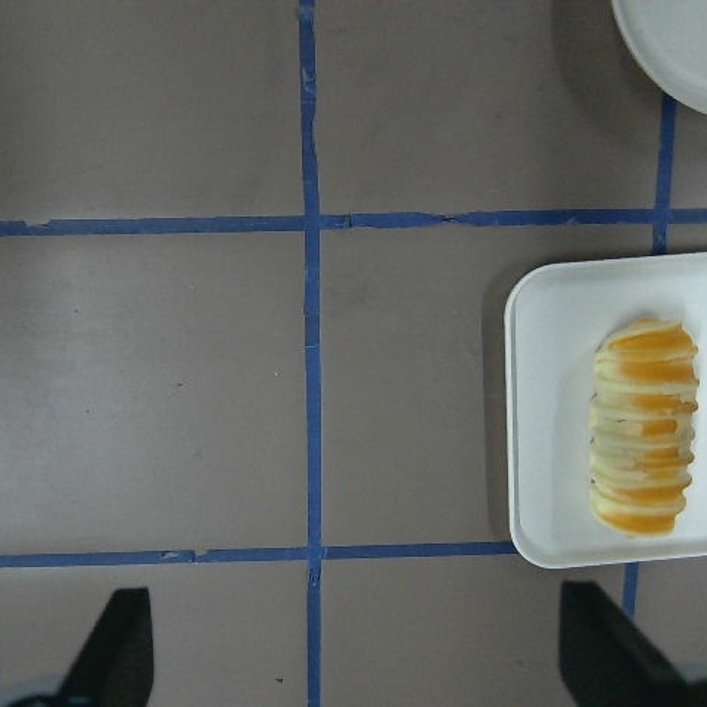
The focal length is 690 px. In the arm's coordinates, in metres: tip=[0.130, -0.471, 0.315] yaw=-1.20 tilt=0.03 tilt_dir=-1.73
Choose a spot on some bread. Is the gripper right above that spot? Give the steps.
Bread: at (642, 405)
Going straight down, the gripper lands at: (308, 379)
Offset right in the image ~ 0.217 m
Offset up in the image ~ -0.017 m
Image right, in the arm's axes = (cos(yaw), sin(yaw)) = (cos(-1.20), sin(-1.20)) = (0.362, -0.932)
Image up, in the arm's axes = (-sin(yaw), cos(yaw)) = (0.932, 0.362)
Move = offset right * image right + offset up * image up = 0.217 * (0.362, -0.932) + (-0.017) * (0.932, 0.362) = (0.063, -0.208) m
New position = tip + move = (0.130, -0.471) + (0.063, -0.208) = (0.193, -0.679) m
Length of the move = sqrt(0.063**2 + (-0.208)**2) = 0.217 m
Lined up (within 0.02 m)? 0.217 >= 0.02, so no
